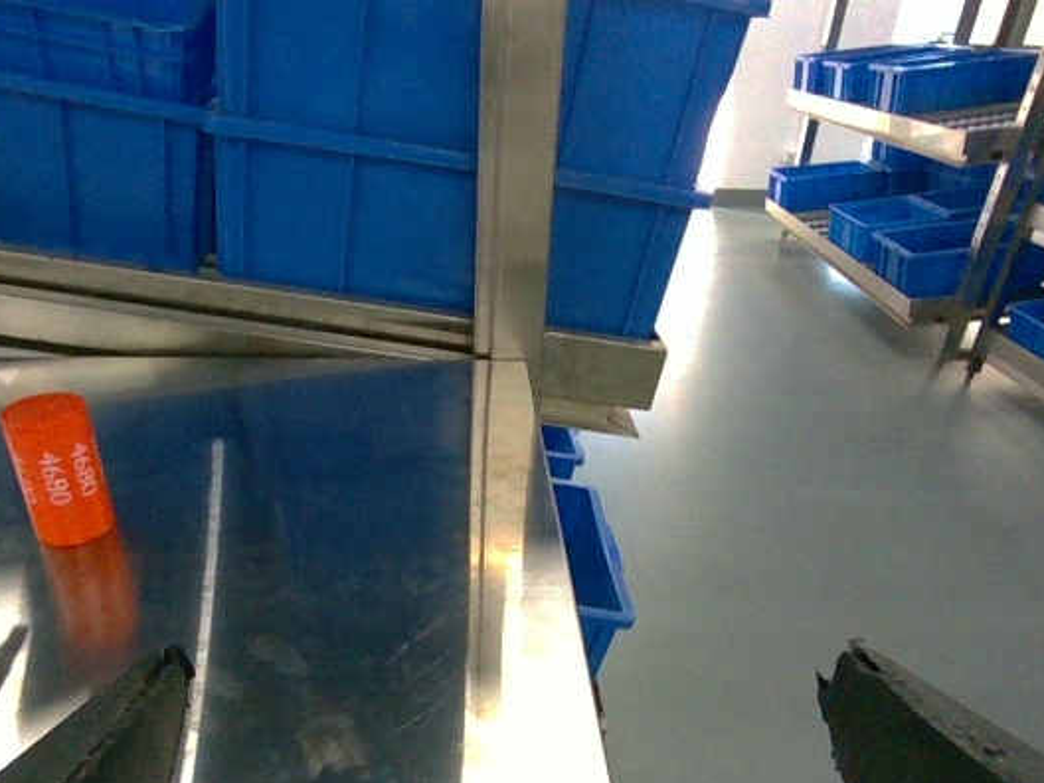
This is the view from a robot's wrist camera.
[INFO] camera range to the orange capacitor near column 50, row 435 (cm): 44.8
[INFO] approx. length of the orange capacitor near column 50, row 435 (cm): 9.1
